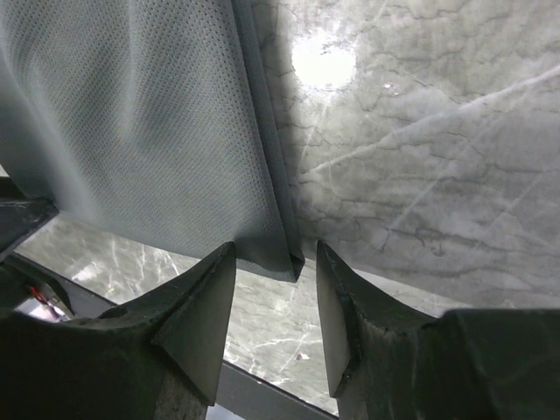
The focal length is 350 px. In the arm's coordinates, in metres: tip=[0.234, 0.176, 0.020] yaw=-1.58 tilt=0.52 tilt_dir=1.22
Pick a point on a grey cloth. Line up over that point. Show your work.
Grey cloth: pixel (131, 124)
Where the gripper would land: (274, 250)
Offset right in the image ≈ -0.064 m
Offset up in the image ≈ 0.046 m
Image right, in the arm's axes = (cos(yaw), sin(yaw)) = (cos(-1.58), sin(-1.58)) = (-0.009, -1.000)
Image up, in the arm's axes = (-sin(yaw), cos(yaw)) = (1.000, -0.009)
Move = offset right × image right + offset up × image up = -0.064 × (-0.009, -1.000) + 0.046 × (1.000, -0.009) = (0.047, 0.064) m
New position = tip + move = (0.234, 0.176) + (0.047, 0.064) = (0.281, 0.240) m
Length of the move = √(0.047² + 0.064²) = 0.079 m
Already lined up (within 0.02 m)? 0.079 ≥ 0.02, so no
